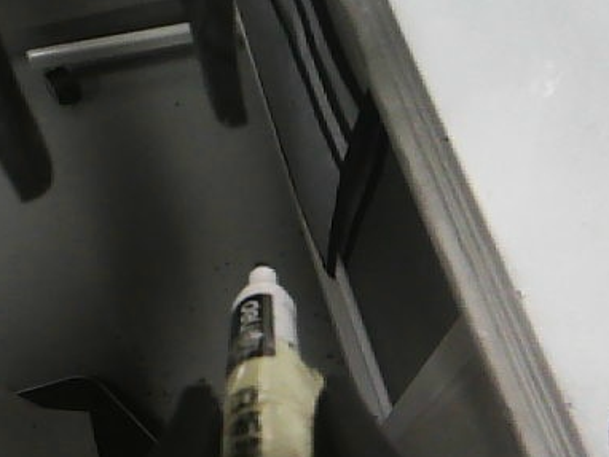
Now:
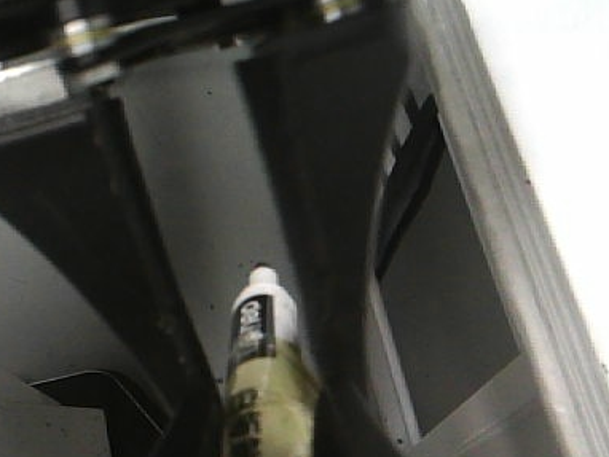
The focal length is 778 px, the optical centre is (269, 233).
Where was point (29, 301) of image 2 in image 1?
[11, 313]
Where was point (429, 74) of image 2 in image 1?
[358, 51]
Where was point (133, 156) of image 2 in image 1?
moved
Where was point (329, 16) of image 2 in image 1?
moved
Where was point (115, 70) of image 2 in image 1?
moved
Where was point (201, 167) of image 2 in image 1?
[174, 172]
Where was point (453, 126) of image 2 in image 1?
[382, 93]
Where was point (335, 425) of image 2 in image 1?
on the gripper
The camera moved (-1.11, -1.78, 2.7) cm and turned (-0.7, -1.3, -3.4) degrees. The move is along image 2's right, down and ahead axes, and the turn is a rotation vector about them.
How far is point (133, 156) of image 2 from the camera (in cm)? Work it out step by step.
In image 1: it moved, so can't triangulate
Estimated depth ~ 12.8 cm
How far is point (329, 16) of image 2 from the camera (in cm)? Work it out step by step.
In image 1: it moved, so can't triangulate
Estimated depth ~ 12.7 cm
